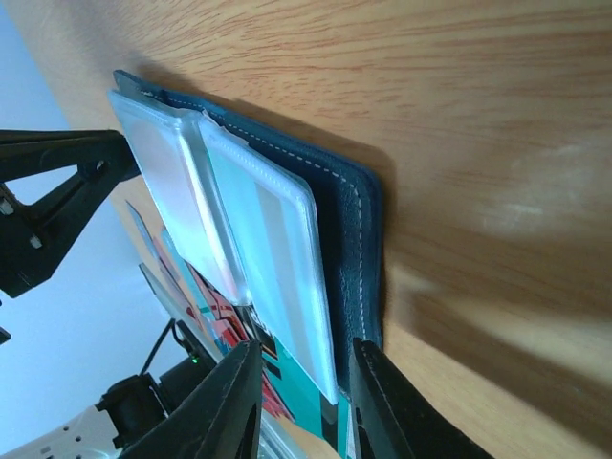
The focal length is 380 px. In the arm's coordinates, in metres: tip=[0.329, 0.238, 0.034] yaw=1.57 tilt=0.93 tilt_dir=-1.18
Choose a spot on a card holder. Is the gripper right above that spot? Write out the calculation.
Card holder: at (347, 190)
Where the gripper would land: (358, 321)
Gap right in the image ≈ -0.008 m
Gap up in the image ≈ 0.041 m
Image right, in the arm's axes = (cos(yaw), sin(yaw)) = (cos(1.57), sin(1.57)) = (0.001, 1.000)
Image up, in the arm's axes = (-sin(yaw), cos(yaw)) = (-1.000, 0.001)
Move = gap right × image right + gap up × image up = -0.008 × (0.001, 1.000) + 0.041 × (-1.000, 0.001) = (-0.041, -0.008) m
New position = tip + move = (0.329, 0.238) + (-0.041, -0.008) = (0.288, 0.230) m
Length of the move = √((-0.041)² + (-0.008)²) = 0.042 m
Lined up (within 0.02 m)? 0.042 ≥ 0.02, so no
